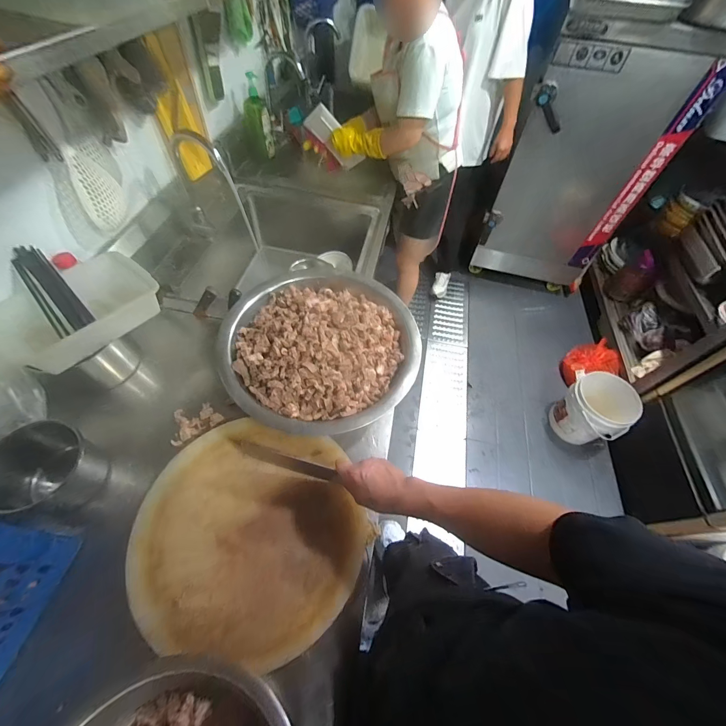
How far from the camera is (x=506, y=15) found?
1.092 metres

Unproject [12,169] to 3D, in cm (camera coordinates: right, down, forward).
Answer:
(-64.9, -35.9, 58.7)

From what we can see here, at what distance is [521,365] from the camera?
1.760m

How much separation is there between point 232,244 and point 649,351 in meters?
1.950

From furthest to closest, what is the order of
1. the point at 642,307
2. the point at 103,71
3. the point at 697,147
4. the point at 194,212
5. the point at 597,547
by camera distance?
the point at 642,307 → the point at 697,147 → the point at 194,212 → the point at 103,71 → the point at 597,547

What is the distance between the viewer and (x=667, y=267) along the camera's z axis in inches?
58.08

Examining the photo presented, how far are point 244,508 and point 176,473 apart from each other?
0.145 metres

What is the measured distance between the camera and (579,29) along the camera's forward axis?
42.94 inches

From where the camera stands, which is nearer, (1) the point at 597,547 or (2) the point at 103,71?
(1) the point at 597,547

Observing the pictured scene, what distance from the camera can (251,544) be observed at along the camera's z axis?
576 mm

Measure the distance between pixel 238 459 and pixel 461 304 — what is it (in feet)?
5.459

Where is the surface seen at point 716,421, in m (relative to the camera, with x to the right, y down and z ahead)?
(1.231, 0.203, 1.105)

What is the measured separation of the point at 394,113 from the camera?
3.519 ft

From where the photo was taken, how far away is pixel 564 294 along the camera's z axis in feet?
6.505

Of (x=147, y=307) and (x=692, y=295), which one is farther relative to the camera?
(x=692, y=295)

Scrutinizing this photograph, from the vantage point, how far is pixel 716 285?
4.017ft

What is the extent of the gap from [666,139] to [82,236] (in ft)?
6.637

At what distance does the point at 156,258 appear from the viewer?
946mm

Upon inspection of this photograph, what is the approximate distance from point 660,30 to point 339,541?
178.0cm

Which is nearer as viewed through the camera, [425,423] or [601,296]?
[425,423]

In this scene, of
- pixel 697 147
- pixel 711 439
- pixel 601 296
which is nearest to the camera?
pixel 711 439

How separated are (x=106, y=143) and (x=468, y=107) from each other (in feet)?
4.244

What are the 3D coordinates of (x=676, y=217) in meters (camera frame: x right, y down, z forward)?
(1.394, -0.646, 1.412)
